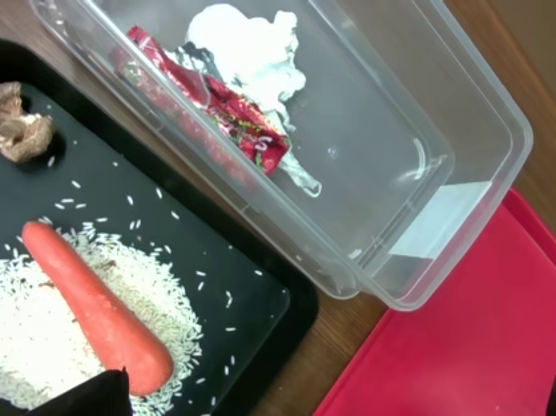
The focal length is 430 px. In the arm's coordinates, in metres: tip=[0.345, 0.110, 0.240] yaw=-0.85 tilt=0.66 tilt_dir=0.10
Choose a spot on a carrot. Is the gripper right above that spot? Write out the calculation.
Carrot: at (96, 312)
Spot straight below the gripper: (204, 304)
Offset right in the picture: about -0.069 m
Offset up in the picture: about -0.001 m
Picture right, in the arm's axes = (cos(yaw), sin(yaw)) = (cos(-0.85), sin(-0.85)) = (0.660, -0.751)
Picture up, in the arm's axes = (-sin(yaw), cos(yaw)) = (0.751, 0.660)
Move = offset right * picture right + offset up * picture up = -0.069 * (0.660, -0.751) + (-0.001) * (0.751, 0.660) = (-0.046, 0.051) m
Target = tip + move = (0.345, 0.110) + (-0.046, 0.051) = (0.299, 0.161) m
Distance to move = sqrt((-0.046)^2 + 0.051^2) = 0.069 m
Lined up (within 0.02 m)? 0.069 >= 0.02, so no
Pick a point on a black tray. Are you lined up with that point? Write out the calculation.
Black tray: at (236, 287)
Spot straight below the gripper: (204, 304)
Offset right in the picture: about 0.023 m
Offset up in the picture: about 0.013 m
Picture right, in the arm's axes = (cos(yaw), sin(yaw)) = (cos(-0.85), sin(-0.85)) = (0.660, -0.751)
Picture up, in the arm's axes = (-sin(yaw), cos(yaw)) = (0.751, 0.660)
Move = offset right * picture right + offset up * picture up = 0.023 * (0.660, -0.751) + 0.013 * (0.751, 0.660) = (0.025, -0.009) m
Target = tip + move = (0.345, 0.110) + (0.025, -0.009) = (0.370, 0.101) m
Distance to move = sqrt(0.025^2 + (-0.009)^2) = 0.027 m
Lined up (within 0.02 m)? 0.027 >= 0.02, so no
